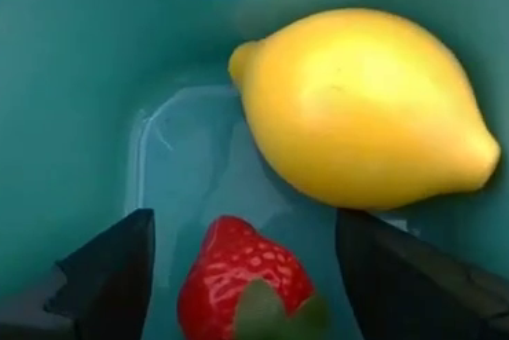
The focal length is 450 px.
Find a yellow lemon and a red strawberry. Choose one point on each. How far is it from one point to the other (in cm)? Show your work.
Yellow lemon: at (363, 106), depth ~ 8.5 cm
Red strawberry: at (233, 285), depth ~ 9.3 cm
Gap across the image ~ 4.4 cm
Depth gap = 9.3 - 8.5 = 0.8 cm
Straight-line distance = sqrt(gap across the image**2 + depth gap**2) = sqrt(4.4**2 + 0.8**2) = 4.5 cm
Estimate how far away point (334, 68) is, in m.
0.09
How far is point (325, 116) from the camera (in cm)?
8.8
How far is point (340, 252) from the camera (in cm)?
10.1
